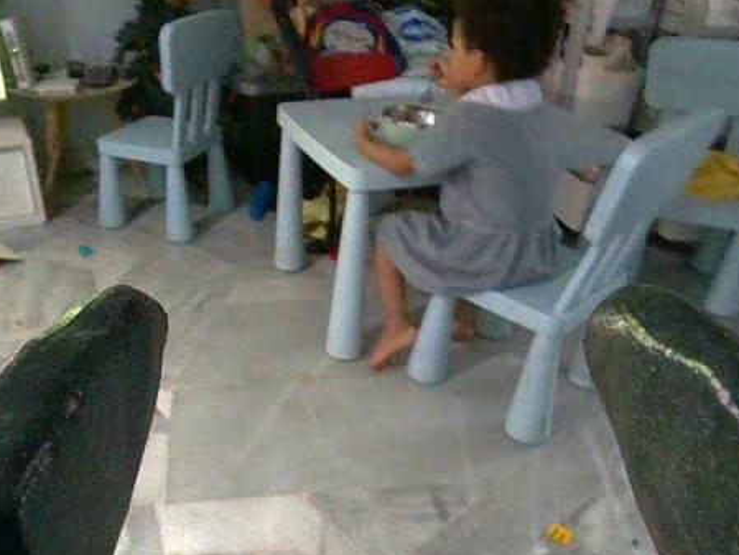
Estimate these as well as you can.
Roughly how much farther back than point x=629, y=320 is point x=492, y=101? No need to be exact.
Point x=492, y=101 sits 112 cm further back.
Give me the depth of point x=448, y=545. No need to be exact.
Point x=448, y=545 sits about 114 cm away.
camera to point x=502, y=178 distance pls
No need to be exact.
Looks like 125 cm.
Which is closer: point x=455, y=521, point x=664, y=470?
Point x=664, y=470 is closer.
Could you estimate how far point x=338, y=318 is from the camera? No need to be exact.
It's 148 cm away.
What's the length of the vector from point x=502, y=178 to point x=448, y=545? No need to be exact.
I get 65 cm.
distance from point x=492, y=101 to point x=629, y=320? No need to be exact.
Around 118 cm.
